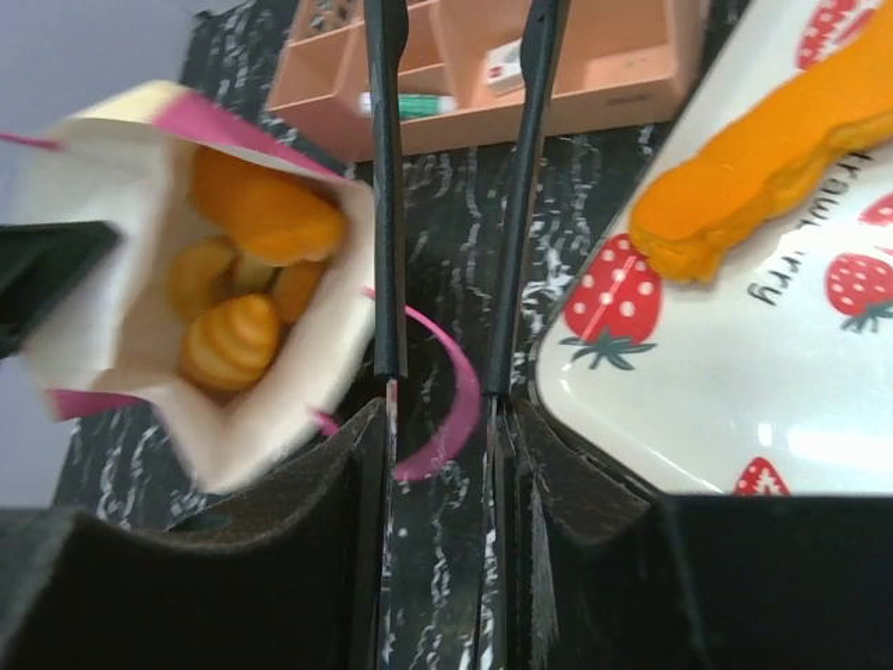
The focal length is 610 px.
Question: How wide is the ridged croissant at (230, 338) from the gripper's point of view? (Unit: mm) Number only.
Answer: 58

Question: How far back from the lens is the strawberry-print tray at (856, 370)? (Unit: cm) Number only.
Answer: 29.7

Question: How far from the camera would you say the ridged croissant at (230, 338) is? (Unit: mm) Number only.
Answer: 384

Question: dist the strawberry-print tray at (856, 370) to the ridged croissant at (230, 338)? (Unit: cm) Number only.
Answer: 35.5

